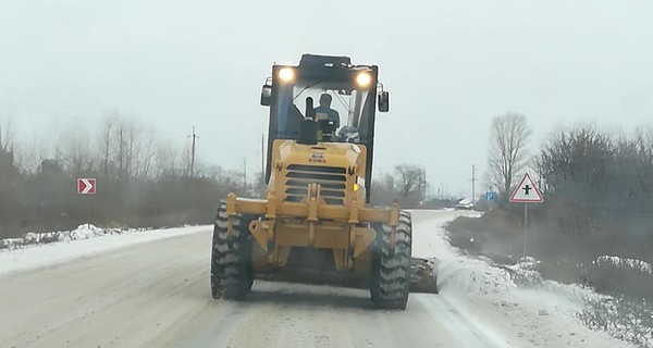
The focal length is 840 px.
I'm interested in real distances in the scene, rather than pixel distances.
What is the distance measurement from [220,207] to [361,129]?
9.39ft

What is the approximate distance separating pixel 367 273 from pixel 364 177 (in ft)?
5.96

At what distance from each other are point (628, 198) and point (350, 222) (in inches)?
1115

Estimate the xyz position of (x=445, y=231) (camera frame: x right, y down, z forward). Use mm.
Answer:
(7158, 3432, 50438)

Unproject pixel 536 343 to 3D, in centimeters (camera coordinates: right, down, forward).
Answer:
(249, 201, 997)

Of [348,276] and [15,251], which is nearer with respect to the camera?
[348,276]

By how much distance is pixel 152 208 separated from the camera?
5825 cm

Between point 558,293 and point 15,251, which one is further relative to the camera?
point 15,251

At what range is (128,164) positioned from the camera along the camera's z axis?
66.1m

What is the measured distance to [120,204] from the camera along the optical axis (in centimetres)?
5447

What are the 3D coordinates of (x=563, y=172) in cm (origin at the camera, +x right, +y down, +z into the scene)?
(1219, -8, 4325)

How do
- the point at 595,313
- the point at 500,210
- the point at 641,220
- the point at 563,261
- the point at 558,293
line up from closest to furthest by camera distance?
the point at 595,313 → the point at 558,293 → the point at 563,261 → the point at 641,220 → the point at 500,210

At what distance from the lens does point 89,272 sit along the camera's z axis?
18328mm

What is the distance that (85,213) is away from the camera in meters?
48.6

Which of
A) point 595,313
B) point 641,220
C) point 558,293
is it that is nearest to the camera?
point 595,313

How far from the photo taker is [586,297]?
48.6 feet

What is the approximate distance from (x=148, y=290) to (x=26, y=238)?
20.4m

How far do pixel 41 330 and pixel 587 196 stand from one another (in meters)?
32.8

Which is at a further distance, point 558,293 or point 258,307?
point 558,293

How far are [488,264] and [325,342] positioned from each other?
12509 millimetres

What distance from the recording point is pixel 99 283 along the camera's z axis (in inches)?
627

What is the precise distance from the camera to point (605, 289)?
16766 mm

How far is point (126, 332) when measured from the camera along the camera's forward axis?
10.1 metres
